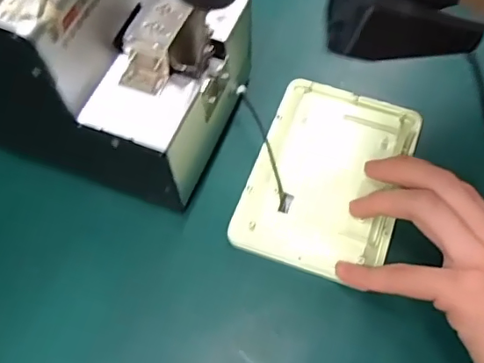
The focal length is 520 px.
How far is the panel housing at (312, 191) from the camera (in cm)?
34.8
